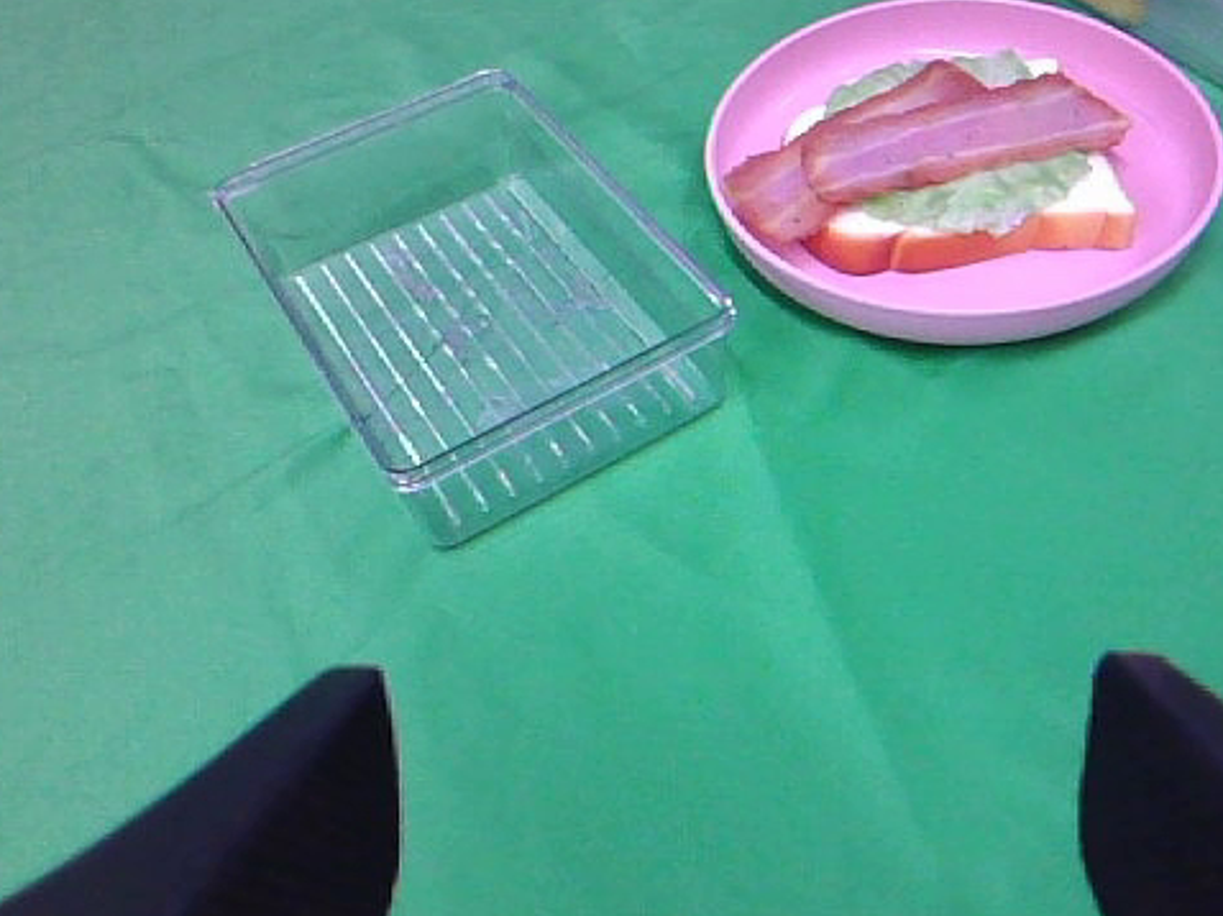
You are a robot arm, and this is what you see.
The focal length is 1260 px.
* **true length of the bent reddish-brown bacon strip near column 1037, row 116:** 0.135 m.
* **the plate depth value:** 0.500 m.
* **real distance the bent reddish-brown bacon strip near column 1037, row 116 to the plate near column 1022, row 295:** 0.083 m.
